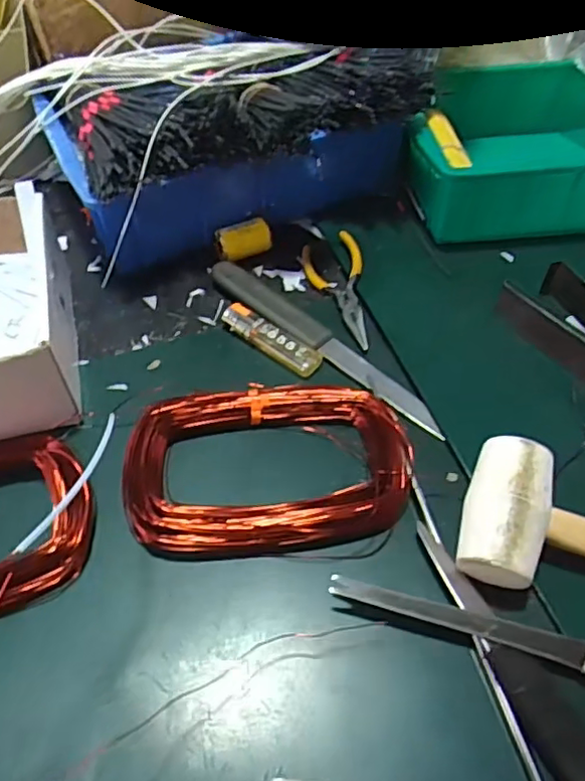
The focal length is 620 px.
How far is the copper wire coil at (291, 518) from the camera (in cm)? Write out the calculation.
Edge pixels: (121, 485), (413, 453)
Actual size across the line of sight ≈ 18.9 cm
Size in pixels = √((413 - 121)² + (485 - 453)²) = 294 px
Depth = focal length · actual size / size in pixels = 620 · 18.9 / 294 = 39.9 cm
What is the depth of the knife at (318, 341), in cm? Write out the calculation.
Edge pixels: (212, 266), (436, 422)
Actual size across the line of sight ≈ 20.8 cm
Size in pixels = √((436 - 212)² + (422 - 266)²) = 273 px
Depth = focal length · actual size / size in pixels = 620 · 20.8 / 273 = 47.2 cm
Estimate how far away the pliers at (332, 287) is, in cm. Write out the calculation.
Edge pixels: (341, 230), (366, 352)
Actual size across the line of sight ≈ 10.1 cm
Size in pixels = √((366 - 341)² + (352 - 230)²) = 125 px
Depth = focal length · actual size / size in pixels = 620 · 10.1 / 125 = 50.1 cm
